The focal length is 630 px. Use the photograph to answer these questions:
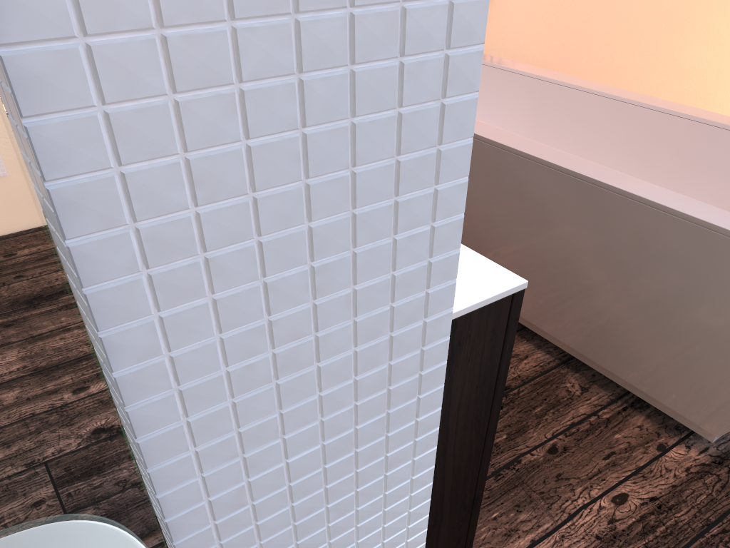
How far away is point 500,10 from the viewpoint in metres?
4.49

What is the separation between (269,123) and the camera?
0.67 ft

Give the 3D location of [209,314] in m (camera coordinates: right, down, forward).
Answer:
(-0.06, 0.01, 0.23)

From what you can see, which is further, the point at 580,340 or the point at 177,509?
the point at 580,340

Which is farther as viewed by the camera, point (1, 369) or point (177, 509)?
point (177, 509)

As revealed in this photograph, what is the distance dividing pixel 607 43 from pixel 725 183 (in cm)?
223

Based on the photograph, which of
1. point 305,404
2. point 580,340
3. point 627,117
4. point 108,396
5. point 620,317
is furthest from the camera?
point 627,117

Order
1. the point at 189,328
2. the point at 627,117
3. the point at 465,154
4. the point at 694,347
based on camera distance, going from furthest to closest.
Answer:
the point at 627,117, the point at 694,347, the point at 465,154, the point at 189,328

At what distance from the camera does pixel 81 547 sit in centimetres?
24

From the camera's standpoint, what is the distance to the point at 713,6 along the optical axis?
3.33m

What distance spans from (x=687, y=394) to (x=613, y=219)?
506 mm

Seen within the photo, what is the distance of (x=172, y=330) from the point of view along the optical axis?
0.23 m

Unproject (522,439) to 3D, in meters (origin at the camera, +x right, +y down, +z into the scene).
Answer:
(0.45, 0.39, 1.78)

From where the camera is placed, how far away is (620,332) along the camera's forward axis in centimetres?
176

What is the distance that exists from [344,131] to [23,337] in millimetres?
122

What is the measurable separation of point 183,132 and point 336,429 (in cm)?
18

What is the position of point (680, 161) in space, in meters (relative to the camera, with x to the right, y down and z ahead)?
(1.07, -0.47, 2.15)

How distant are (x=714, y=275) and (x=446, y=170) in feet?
4.63

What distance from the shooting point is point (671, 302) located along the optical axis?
1.57m

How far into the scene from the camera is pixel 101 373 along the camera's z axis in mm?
198

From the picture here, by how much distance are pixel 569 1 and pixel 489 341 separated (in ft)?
12.8

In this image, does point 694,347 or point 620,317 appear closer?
point 694,347

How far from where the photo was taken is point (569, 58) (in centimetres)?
415
